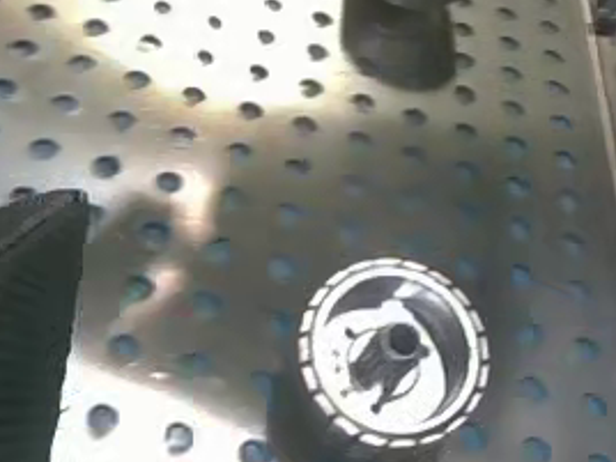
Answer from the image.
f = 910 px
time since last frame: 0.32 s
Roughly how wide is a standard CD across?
A standard CD is about 12 centimetres across.
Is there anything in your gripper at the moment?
Nothing that I can see.
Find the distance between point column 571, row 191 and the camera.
Approximately 24.9 centimetres.
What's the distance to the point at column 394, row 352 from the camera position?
Roughly 17.3 centimetres.
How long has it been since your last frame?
It has been 0.32 seconds.
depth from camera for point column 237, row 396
It's roughly 18.6 centimetres from the lens.
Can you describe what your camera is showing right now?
I see a round part with a pale notched rim on a shiny metal surface, with a dark cylindrical object near the top and a dark ribbed finger at the left edge.
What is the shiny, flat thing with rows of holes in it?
It's a perforated metal surface.
